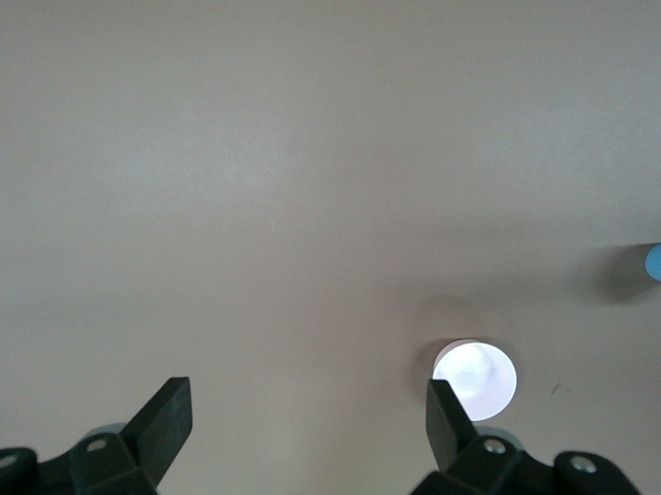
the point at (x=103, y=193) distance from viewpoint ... 584 mm
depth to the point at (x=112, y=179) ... 580 mm
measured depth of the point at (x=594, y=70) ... 532 mm
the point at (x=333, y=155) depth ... 563 mm
